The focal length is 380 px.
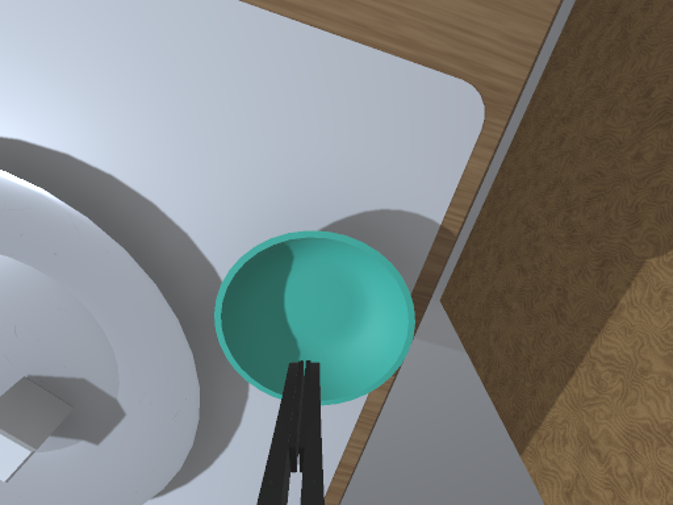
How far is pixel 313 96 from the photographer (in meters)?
0.16

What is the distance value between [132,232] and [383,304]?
12.7cm

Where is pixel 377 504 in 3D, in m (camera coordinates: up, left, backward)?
(-0.792, -0.130, -1.210)

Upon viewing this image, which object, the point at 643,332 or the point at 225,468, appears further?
the point at 643,332

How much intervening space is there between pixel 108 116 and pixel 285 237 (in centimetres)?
9.5

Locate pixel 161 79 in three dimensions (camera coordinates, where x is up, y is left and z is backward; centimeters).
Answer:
(7.3, 7.4, -16.2)

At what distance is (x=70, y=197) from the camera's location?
181mm

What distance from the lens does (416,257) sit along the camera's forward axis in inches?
7.47

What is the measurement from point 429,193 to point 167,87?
12.3 cm

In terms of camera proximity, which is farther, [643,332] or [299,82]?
[643,332]

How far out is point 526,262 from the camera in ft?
2.11

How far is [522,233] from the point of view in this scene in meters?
0.68

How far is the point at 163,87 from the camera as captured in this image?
16.3 centimetres

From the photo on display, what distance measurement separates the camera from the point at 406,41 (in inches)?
6.17

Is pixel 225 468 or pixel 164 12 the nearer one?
pixel 164 12

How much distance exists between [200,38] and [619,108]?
593 millimetres

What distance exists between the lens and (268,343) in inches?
7.80

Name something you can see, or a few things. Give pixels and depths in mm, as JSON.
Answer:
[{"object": "bowl", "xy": [314, 314], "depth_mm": 197}, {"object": "cube", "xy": [26, 422], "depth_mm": 196}]
